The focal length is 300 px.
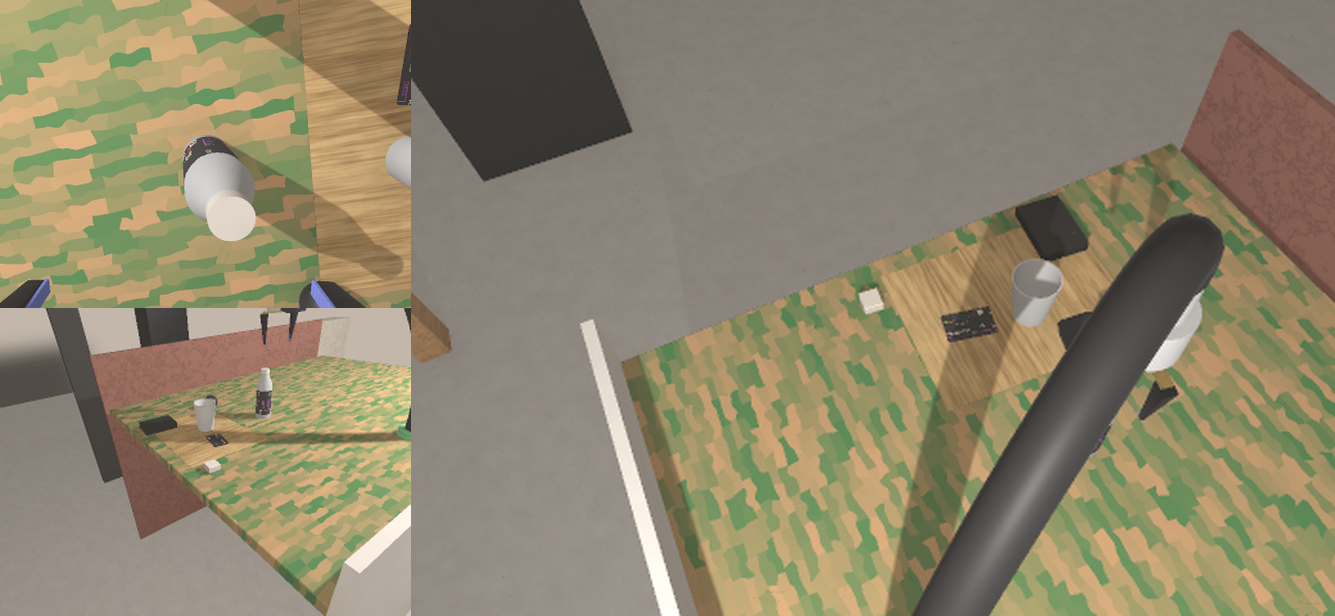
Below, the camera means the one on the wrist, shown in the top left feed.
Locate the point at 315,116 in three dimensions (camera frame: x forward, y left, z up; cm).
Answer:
(36.4, -12.4, 4.3)

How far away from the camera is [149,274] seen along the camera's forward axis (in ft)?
1.273

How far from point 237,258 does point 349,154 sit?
187mm

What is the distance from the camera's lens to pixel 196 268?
392 millimetres

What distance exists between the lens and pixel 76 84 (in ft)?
1.087

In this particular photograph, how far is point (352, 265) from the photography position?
40.9cm

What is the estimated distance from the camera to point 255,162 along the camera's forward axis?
0.370 meters

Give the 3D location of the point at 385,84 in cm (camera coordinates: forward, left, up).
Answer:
(36.4, -19.8, 7.7)

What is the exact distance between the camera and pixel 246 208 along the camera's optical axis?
0.190 meters

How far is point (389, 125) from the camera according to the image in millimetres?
374

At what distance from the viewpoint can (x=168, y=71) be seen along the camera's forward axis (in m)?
0.339

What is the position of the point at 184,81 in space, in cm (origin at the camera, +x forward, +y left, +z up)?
(34.3, 2.5, 8.2)

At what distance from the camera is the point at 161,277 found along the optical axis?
39.0 centimetres
